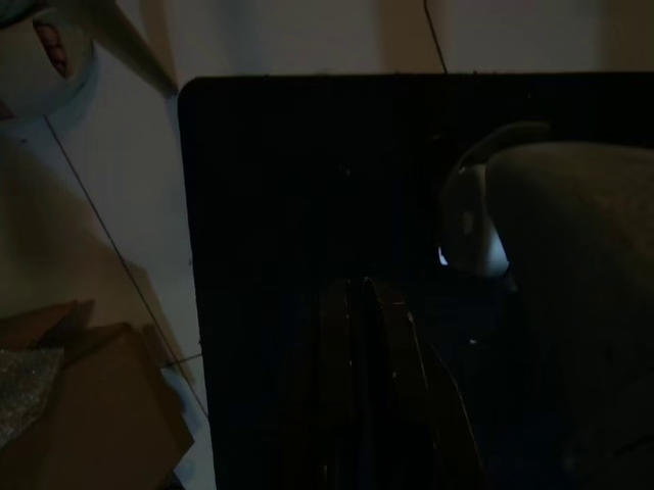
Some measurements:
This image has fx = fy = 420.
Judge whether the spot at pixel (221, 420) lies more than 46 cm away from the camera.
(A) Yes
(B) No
A
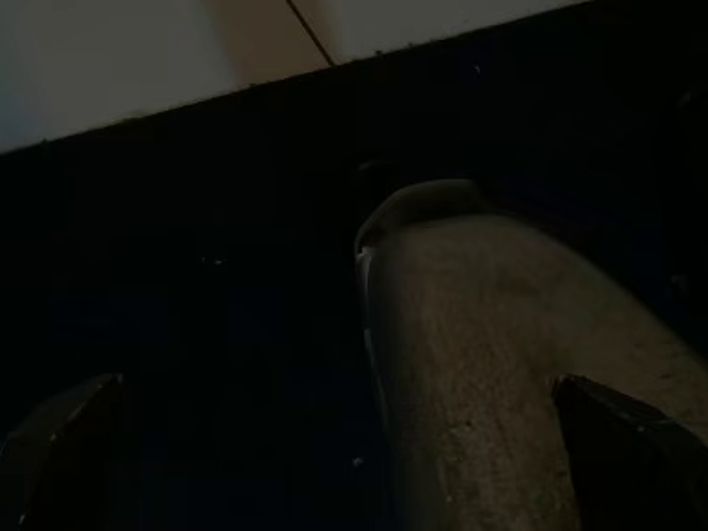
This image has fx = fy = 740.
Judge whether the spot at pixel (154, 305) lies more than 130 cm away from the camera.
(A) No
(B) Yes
A
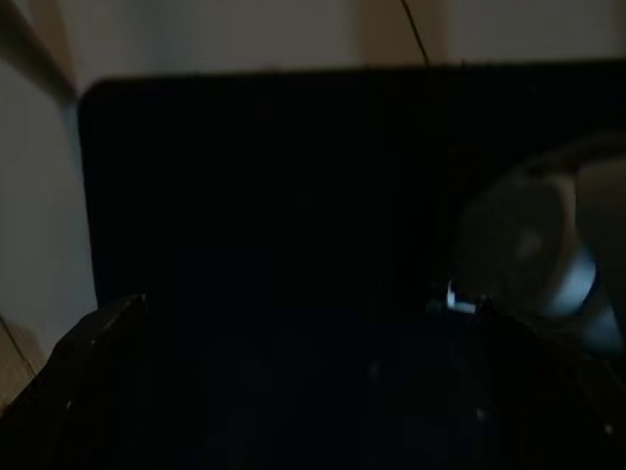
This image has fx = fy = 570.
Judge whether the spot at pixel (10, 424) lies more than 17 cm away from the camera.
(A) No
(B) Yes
A
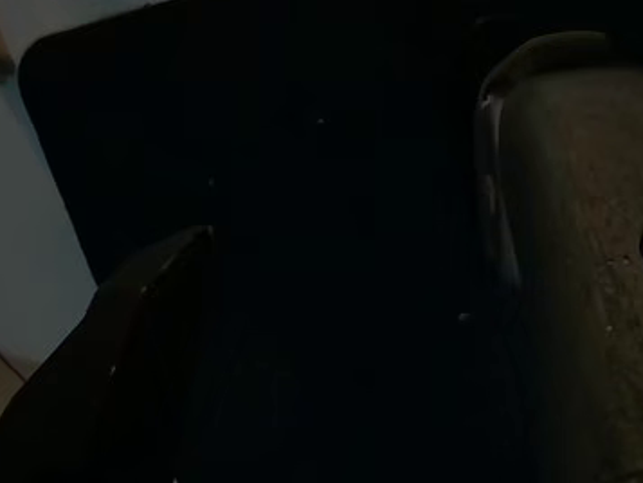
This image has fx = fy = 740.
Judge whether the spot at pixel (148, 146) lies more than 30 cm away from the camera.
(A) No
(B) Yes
B
